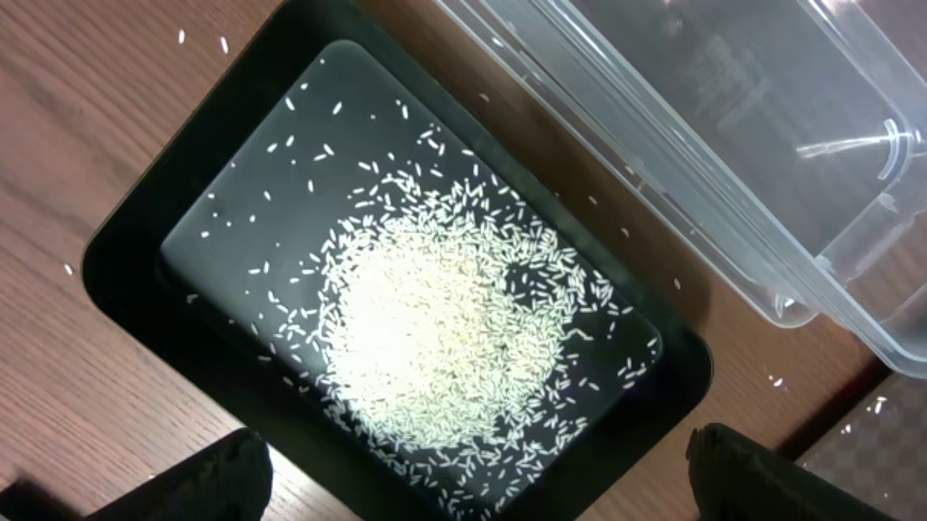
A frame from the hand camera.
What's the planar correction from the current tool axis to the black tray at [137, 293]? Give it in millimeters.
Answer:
left: 177, down: 49
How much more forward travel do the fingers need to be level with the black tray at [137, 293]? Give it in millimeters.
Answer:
157
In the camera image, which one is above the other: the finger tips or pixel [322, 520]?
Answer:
the finger tips
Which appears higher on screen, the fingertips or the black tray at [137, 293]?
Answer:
the black tray at [137, 293]
